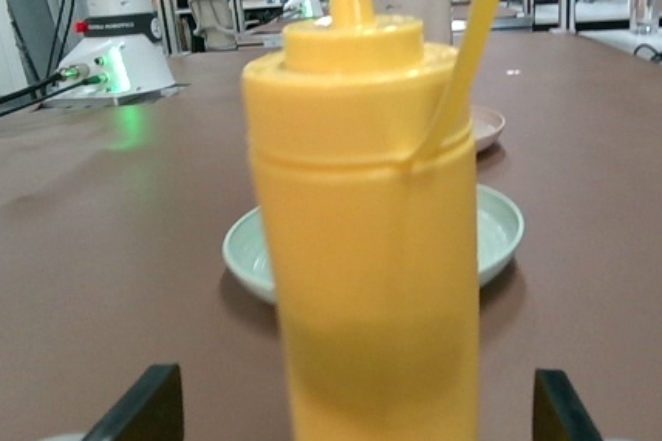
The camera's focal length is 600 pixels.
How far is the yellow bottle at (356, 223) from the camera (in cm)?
16.1
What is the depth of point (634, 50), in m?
1.316
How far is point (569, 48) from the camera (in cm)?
137.2
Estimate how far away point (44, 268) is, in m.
0.430
